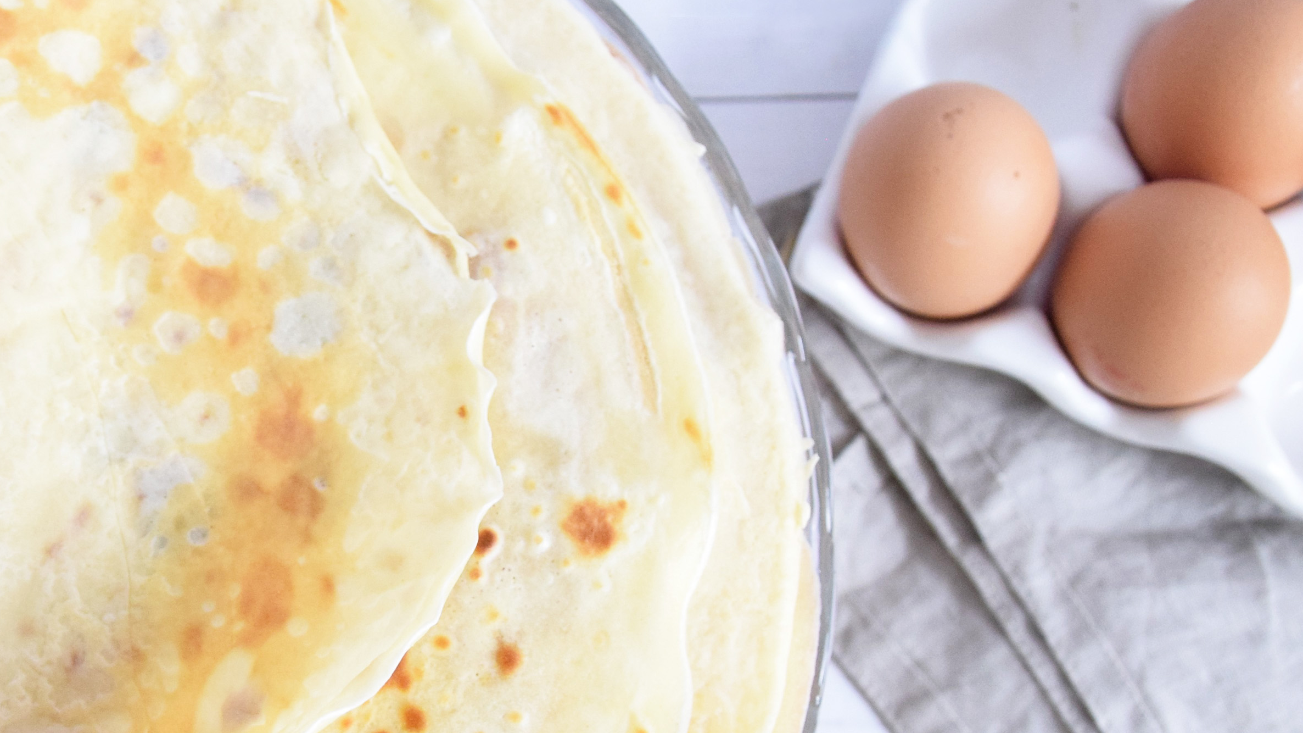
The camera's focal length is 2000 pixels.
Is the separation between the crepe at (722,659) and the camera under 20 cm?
Nope
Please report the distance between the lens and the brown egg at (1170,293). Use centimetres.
Approx. 38.5 cm
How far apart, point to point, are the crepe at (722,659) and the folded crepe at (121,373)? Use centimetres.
Approx. 12.0 cm
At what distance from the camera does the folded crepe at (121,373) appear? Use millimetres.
Approx. 339 mm
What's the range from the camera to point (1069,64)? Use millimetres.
Approx. 418 mm
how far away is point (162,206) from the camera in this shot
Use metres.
Approx. 0.343 m
